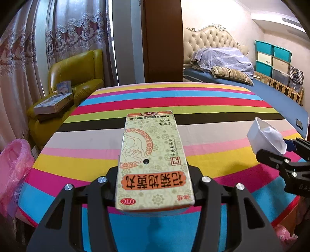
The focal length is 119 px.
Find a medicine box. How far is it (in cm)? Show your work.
Position in the image: (152, 155)
Opposite edges: (118, 163), (186, 159)
Apparent size = √((186 − 118)² + (163 − 159)²) = 68 px
Physical size ≈ 5.0 cm
Depth = focal length × physical size / apparent size = 119 × 5.0 / 68 = 8.8 cm
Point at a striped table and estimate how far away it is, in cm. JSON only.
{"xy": [193, 101], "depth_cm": 34.4}
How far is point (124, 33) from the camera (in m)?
1.110
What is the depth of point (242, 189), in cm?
5.7
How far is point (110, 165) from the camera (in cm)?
17.3
